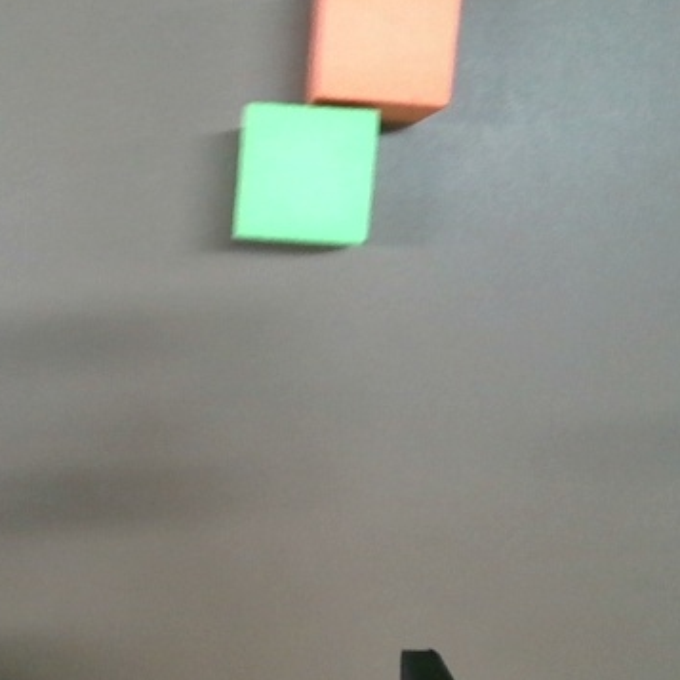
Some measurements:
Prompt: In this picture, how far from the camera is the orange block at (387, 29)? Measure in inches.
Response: About 12.9 inches.

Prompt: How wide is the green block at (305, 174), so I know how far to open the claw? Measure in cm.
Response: Probably around 6.4 centimeters.

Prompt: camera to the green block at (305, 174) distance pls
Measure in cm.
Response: I'd say 34.5 centimeters.

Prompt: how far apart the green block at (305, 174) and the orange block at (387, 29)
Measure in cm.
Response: Looks like 7.2 centimeters.

